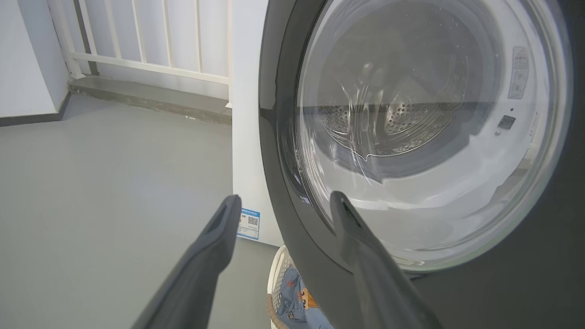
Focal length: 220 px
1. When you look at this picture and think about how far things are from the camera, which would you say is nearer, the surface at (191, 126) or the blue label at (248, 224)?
The blue label at (248, 224) is in front.
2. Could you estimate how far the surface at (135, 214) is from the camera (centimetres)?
65.0 cm.
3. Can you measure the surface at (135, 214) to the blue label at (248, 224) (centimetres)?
approx 35.0 cm
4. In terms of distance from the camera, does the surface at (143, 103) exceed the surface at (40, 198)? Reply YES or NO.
YES
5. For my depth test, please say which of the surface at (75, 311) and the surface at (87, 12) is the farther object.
I think the surface at (87, 12).
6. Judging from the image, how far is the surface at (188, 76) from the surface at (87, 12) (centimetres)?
59.5 cm
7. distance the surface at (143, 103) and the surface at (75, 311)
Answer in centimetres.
About 102.3 cm apart.
